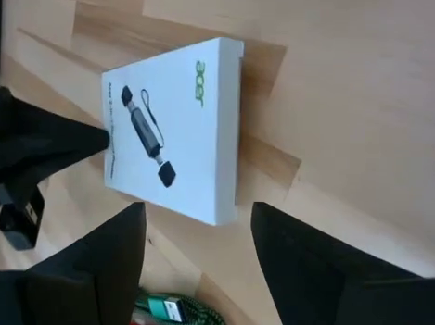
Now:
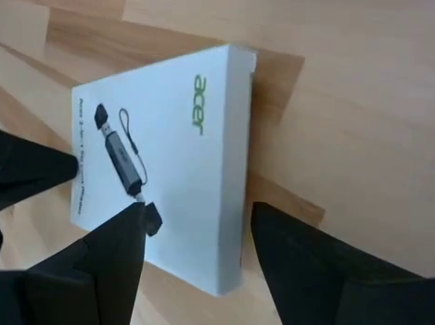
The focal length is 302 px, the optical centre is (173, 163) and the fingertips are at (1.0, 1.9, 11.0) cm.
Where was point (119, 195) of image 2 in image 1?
[143, 157]
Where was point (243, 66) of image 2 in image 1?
[232, 53]
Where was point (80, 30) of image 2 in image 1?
[104, 22]
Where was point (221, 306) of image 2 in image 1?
[219, 234]
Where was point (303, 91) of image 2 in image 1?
[287, 72]
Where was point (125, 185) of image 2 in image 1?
[147, 149]
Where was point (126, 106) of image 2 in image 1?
[146, 87]
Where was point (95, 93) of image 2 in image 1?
[121, 77]
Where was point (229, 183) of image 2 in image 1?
[223, 142]
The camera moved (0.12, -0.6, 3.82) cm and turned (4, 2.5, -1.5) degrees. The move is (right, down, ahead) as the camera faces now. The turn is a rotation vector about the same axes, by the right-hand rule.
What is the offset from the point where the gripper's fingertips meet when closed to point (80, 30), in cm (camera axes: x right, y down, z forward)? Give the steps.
Same point in image 1: (104, 22)
Lens distortion: small
With the camera's turn undone = (104, 22) rotated by (-4, -2.5, 1.5) degrees = (96, 44)
Parallax in x = 96 − 80 = 16 px
Pixels from centre = 96 − 173 = -77 px
Depth = (focal length × move right − pixels from centre × move ahead) / parallax = (302 × 0.12 − (-77) × 3.82) / 16 = (36.24 − (-294.14)) / 16 = 330.38 / 16 = 20.6 cm
Right of the camera = (x − centre x) × depth / focal length = (80 − 173) × 20.6 / 302 = -6.3 cm
Down from the camera = (y − centre y) × depth / focal length = (30 − 163) × 20.6 / 302 = -9.1 cm
From the fingertips = (right, down, depth) − fingertips = (-6.3, -9.1, 20.6) − (1.0, 1.9, 11.0) = (-7.3, -11.0, 9.6) cm
Between the fingers? no
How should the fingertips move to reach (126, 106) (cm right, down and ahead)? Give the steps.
Same point in image 1: (146, 87)
Lens distortion: small
With the camera's turn undone = (146, 87) rotated by (-4, -2.5, 1.5) degrees = (135, 108)
Parallax in x = 135 − 126 = 9 px, too small to triangulate
Estimated depth ≈ 14.3 cm
Right of the camera = (x − centre x) × depth / focal length = (126 − 173) × 14.3 / 302 = -2.2 cm
Down from the camera = (y − centre y) × depth / focal length = (106 − 163) × 14.3 / 302 = -2.7 cm
From the fingertips = (right, down, depth) − fingertips = (-2.2, -2.7, 14.3) − (1.0, 1.9, 11.0) = (-3.2, -4.6, 3.3) cm
Between the fingers? no
